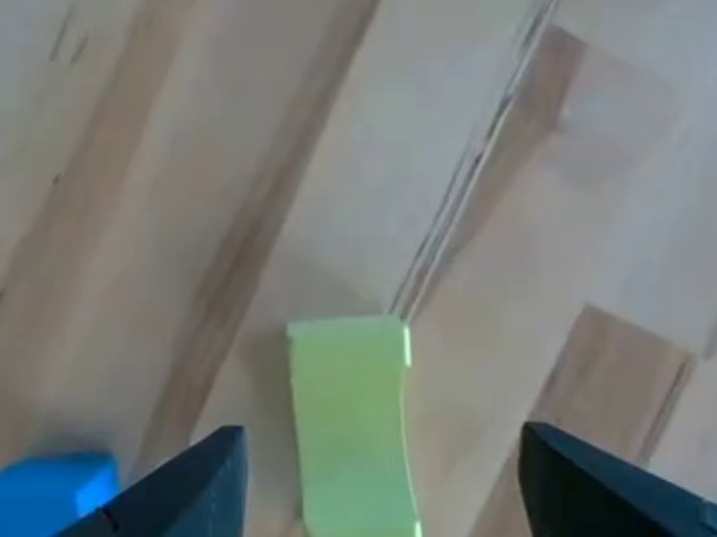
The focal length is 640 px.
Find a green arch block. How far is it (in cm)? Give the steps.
Pixel: (353, 442)
Edges: (297, 445), (404, 438)
Apparent size = √((404 - 297)² + (445 - 438)²) = 107 px
Actual size ≈ 2.7 cm
Depth = focal length × actual size / apparent size = 640 × 2.7 / 107 = 16.1 cm
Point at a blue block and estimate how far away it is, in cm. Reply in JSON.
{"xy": [40, 516], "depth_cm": 15.6}
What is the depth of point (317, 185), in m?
0.178
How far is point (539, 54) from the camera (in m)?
0.174
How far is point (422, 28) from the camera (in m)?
0.172
